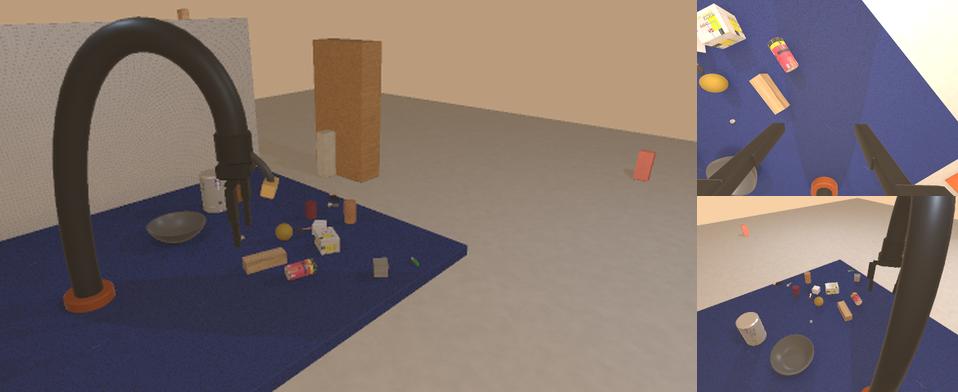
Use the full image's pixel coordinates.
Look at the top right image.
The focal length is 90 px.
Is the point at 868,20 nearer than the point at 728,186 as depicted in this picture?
No

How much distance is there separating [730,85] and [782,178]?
1.076 feet

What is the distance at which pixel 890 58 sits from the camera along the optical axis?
0.213 meters

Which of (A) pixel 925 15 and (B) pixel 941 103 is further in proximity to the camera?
(A) pixel 925 15

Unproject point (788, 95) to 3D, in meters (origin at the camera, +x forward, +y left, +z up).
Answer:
(0.240, 0.102, 0.008)

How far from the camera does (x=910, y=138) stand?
0.266 metres

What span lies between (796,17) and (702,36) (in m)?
0.181

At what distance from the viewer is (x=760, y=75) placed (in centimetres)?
20.2

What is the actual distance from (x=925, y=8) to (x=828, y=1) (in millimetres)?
1050

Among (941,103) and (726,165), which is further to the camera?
(941,103)

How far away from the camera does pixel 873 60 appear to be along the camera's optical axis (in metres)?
0.215

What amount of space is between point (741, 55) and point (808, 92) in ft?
0.576

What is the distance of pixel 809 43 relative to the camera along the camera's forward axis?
0.208 meters

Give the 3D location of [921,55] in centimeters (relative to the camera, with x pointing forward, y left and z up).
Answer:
(80.3, -81.3, 37.4)

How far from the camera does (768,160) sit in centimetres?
29.7

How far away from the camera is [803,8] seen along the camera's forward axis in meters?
0.192

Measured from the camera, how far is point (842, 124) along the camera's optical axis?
25.9cm
